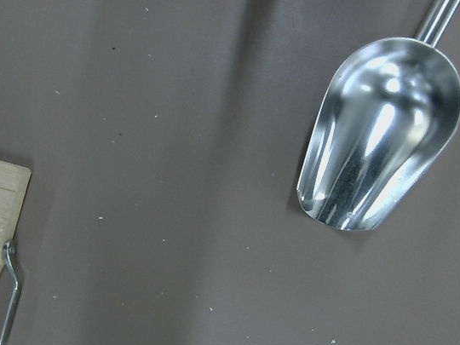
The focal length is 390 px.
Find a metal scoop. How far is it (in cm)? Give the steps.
Pixel: (389, 114)
Endpoints: (339, 67), (442, 149)
Size in the image = √((442 - 339)² + (149 - 67)²) = 132 px
Real size ≈ 9.8 cm
Depth = focal length × real size / size in the image = 390 × 9.8 / 132 = 29.0 cm
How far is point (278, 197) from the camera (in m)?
0.329
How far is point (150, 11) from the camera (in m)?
0.336
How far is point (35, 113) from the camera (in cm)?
33.3
